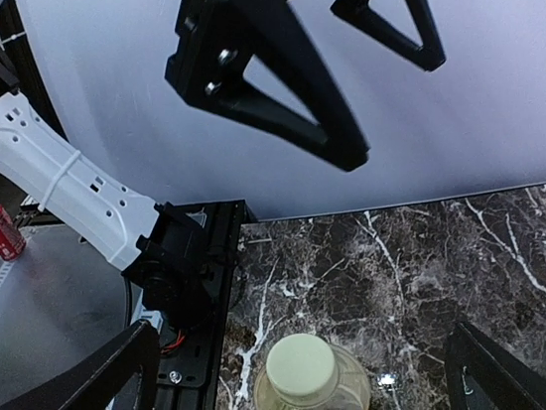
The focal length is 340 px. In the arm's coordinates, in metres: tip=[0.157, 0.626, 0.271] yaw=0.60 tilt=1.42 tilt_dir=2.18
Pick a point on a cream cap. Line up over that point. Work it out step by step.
Cream cap: at (302, 361)
Where the gripper would land: (315, 388)
Gap right in the picture: about -0.005 m
Gap up in the picture: about 0.012 m
Picture right, in the arm's axes = (cos(yaw), sin(yaw)) = (cos(0.60), sin(0.60)) = (0.825, 0.565)
Picture up, in the arm's axes = (-sin(yaw), cos(yaw)) = (-0.565, 0.825)
Move = gap right * picture right + gap up * picture up = -0.005 * (0.825, 0.565) + 0.012 * (-0.565, 0.825) = (-0.011, 0.007) m
New position = tip + move = (0.157, 0.626) + (-0.011, 0.007) = (0.146, 0.633) m
Distance to move = sqrt((-0.011)^2 + 0.007^2) = 0.013 m
Lined up before the move (within 0.02 m)? 0.013 < 0.02, so yes
